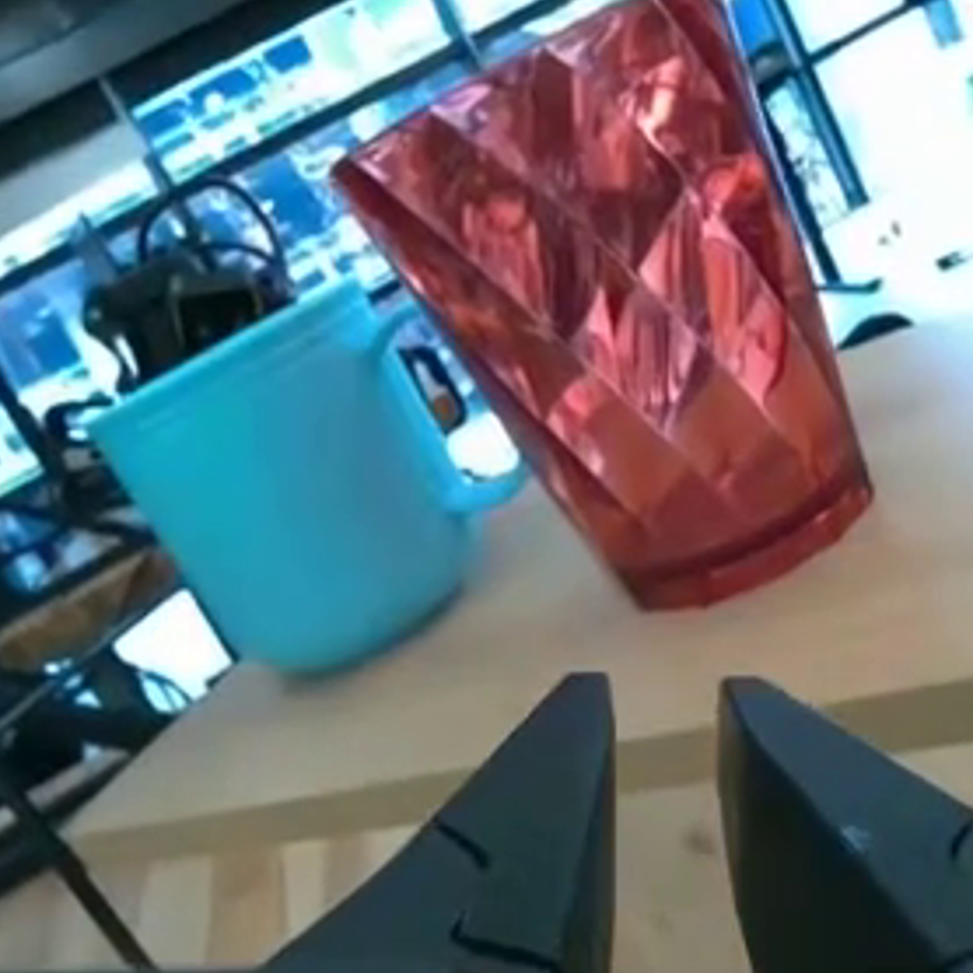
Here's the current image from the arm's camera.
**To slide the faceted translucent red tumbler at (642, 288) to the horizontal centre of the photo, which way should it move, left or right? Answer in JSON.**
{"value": "left"}

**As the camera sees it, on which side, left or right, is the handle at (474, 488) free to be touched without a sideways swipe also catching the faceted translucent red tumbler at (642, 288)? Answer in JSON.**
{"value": "left"}

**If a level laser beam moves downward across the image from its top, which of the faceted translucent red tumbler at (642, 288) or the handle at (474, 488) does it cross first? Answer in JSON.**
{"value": "the faceted translucent red tumbler"}

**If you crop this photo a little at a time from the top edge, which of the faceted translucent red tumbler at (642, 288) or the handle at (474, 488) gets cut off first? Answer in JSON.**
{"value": "the faceted translucent red tumbler"}

